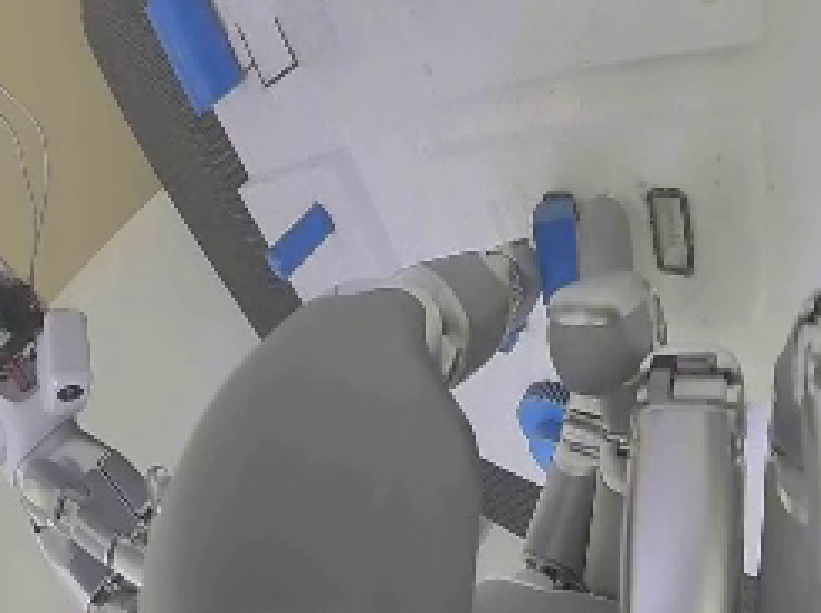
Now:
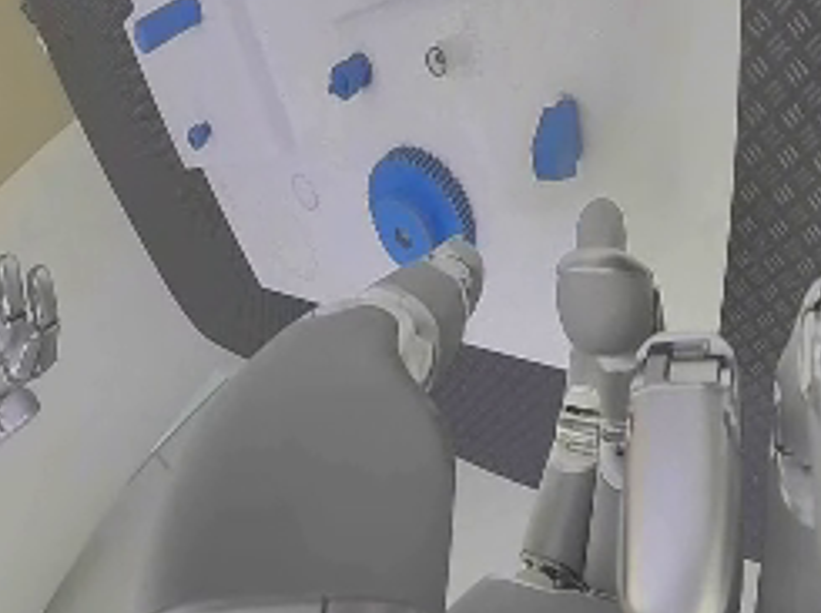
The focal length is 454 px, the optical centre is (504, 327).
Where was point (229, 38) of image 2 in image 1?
[368, 260]
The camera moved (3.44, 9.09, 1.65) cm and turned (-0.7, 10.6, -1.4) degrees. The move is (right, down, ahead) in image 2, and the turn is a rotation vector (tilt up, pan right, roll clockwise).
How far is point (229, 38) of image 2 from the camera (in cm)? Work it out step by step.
In image 1: (368, 260)
Lens distortion: too large to triangulate
Estimated depth ≈ 20.1 cm
